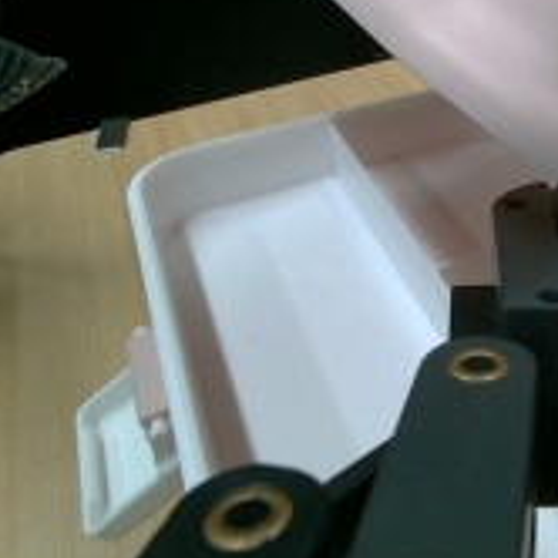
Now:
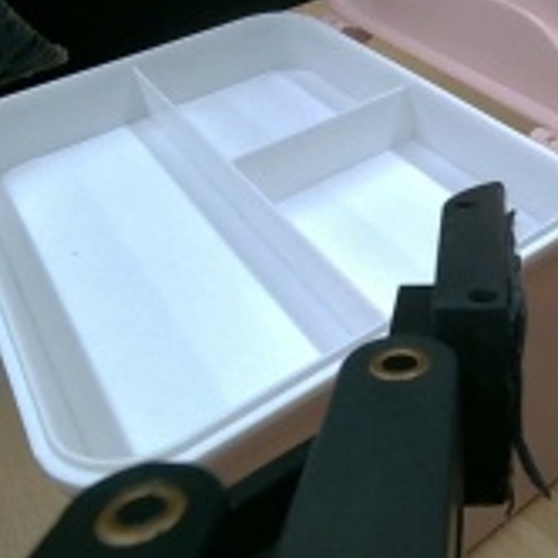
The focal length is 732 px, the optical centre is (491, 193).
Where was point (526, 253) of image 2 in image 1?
out of view
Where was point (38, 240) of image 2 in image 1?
[218, 310]
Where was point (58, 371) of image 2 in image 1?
hidden
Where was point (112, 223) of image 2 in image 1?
[294, 303]
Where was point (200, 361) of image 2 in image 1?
hidden
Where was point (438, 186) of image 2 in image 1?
out of view
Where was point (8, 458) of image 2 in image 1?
hidden
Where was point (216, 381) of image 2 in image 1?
hidden
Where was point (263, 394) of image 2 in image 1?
out of view
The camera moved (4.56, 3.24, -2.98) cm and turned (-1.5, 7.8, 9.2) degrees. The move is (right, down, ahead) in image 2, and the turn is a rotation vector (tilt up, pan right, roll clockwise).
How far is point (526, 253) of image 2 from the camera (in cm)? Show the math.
In image 1: out of view, so can't triangulate
Depth ≈ 19.5 cm
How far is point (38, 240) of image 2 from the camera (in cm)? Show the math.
In image 1: (218, 310)
Lens distortion: small
With the camera's turn undone = (218, 310) rotated by (1.5, -7.8, -9.2) degrees = (122, 350)
Parallax in y = 350 - 240 = 110 px
Pixels from centre = 350 - 193 = 157 px
Depth = (focal length · move down - pixels from centre · move ahead) / parallax = (732 · 3.24 - 157 · (-2.98)) / 110 = (2371.68 - (-467.86)) / 110 = 2839.54 / 110 = 25.8 cm
